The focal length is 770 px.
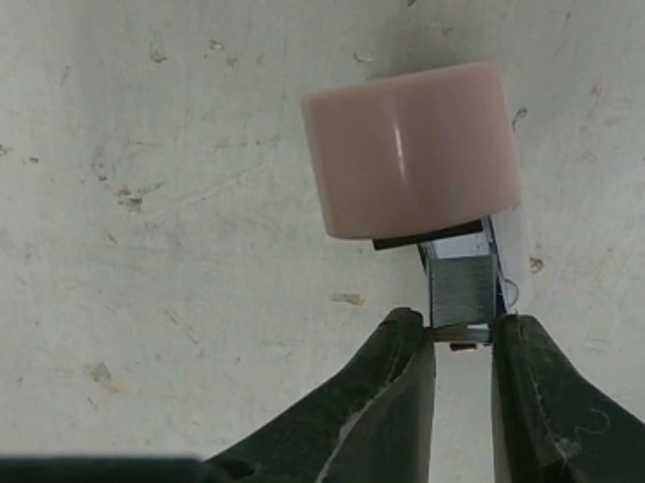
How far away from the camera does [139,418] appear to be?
0.211m

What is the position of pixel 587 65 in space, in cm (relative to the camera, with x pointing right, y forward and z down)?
(5.0, 13.9, -3.4)

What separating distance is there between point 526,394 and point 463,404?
114 mm

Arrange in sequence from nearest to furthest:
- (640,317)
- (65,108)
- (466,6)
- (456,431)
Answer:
1. (466,6)
2. (65,108)
3. (640,317)
4. (456,431)

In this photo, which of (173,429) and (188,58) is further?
(173,429)

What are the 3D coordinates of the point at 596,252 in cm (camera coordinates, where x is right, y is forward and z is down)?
(6.2, 16.7, 0.3)

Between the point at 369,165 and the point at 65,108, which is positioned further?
the point at 65,108

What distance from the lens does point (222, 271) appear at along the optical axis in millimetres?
178

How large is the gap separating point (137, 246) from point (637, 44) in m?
0.112

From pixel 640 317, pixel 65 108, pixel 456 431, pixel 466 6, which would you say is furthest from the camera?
pixel 456 431

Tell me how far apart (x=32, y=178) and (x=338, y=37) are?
0.227 ft

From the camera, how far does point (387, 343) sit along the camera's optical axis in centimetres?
11.6

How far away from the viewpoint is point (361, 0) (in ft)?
0.447

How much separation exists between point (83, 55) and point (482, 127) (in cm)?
9.5

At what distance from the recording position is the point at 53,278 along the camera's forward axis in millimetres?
183

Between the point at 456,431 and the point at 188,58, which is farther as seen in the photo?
the point at 456,431

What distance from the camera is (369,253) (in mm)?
172

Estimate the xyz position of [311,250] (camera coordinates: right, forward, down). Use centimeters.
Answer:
(-0.2, 17.2, 0.2)

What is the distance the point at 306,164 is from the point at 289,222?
0.016 metres

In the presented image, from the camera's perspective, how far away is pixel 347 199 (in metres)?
0.078

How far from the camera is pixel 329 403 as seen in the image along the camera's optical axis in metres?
0.094

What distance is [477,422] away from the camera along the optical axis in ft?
0.675

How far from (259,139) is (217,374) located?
0.070 m
